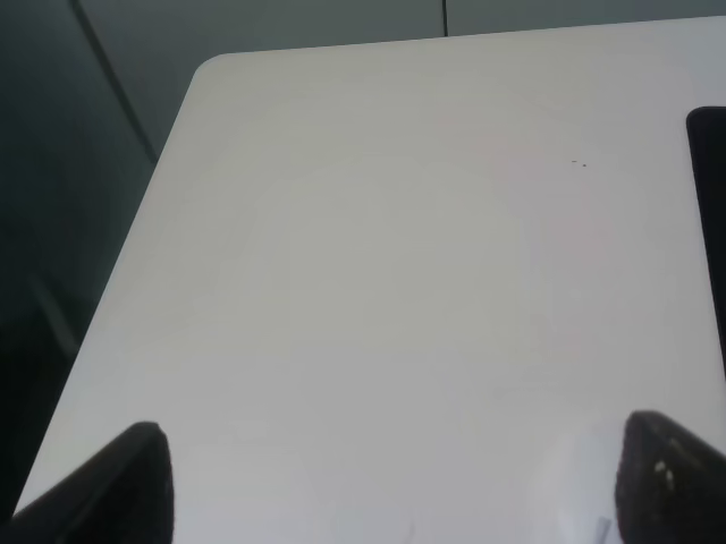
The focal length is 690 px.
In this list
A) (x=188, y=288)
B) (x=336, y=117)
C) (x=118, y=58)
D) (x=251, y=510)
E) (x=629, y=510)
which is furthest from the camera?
(x=118, y=58)

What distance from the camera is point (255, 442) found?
41.7cm

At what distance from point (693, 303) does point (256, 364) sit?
0.283 meters

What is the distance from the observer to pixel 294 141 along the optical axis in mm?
594

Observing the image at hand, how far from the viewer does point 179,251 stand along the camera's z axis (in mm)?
525

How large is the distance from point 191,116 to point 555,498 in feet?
1.481

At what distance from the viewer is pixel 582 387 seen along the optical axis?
0.417m

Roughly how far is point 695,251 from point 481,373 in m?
0.174

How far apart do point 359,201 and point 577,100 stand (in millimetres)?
210

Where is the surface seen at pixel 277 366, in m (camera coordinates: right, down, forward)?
(-0.055, 0.064, 0.449)

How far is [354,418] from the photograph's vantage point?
0.420 meters

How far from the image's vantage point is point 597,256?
47.6 cm

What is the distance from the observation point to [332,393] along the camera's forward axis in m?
0.432

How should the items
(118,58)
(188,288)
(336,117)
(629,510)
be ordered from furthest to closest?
(118,58)
(336,117)
(188,288)
(629,510)

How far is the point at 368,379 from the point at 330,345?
0.121 feet

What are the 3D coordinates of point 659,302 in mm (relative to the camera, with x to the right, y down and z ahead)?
(192, 21, 447)

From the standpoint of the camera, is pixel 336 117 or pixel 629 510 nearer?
pixel 629 510

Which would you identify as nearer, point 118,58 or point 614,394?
point 614,394

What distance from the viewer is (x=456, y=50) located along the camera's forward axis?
0.652 m

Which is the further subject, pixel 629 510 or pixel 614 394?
pixel 614 394

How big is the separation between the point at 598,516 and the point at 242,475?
19.8 cm

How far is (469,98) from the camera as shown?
1.981 ft

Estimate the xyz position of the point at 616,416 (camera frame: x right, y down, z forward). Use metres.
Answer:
(0.147, 0.085, 0.402)
